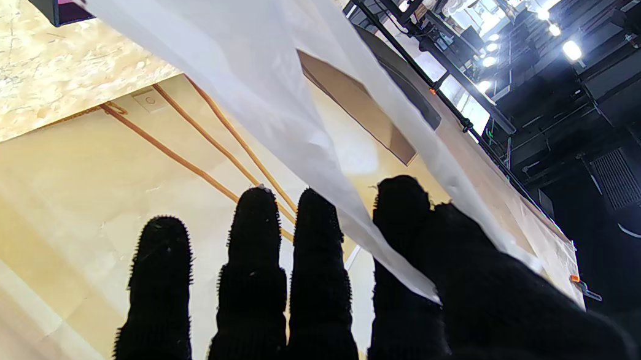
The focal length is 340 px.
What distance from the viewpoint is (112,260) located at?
39.3 centimetres

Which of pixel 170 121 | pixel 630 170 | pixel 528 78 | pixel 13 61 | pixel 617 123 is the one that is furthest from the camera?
pixel 528 78

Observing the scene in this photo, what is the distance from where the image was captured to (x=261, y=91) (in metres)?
0.086

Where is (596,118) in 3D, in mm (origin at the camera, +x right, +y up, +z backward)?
(2093, 471, -2465)

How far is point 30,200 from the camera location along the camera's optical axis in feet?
1.268

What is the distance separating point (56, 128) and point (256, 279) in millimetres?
493

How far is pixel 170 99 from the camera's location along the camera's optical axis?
0.595m

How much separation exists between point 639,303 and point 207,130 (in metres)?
2.113

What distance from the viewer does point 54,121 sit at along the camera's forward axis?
43.9cm

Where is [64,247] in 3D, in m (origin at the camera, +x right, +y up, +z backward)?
(-0.283, -0.075, -0.376)

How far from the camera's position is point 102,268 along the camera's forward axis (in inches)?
15.08

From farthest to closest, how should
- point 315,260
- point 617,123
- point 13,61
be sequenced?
1. point 617,123
2. point 13,61
3. point 315,260

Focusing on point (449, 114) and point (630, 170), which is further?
point (630, 170)

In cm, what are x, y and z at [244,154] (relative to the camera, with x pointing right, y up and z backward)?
(-13.6, 4.6, -60.8)

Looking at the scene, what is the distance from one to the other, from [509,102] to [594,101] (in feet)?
3.109

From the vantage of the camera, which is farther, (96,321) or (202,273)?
(202,273)

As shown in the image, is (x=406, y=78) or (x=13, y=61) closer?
(x=13, y=61)

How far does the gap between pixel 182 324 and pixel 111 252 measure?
370 mm

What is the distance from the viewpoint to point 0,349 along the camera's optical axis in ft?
0.975

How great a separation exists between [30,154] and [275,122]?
0.474 meters

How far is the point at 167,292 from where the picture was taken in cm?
9.6

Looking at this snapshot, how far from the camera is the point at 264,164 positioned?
2.022ft
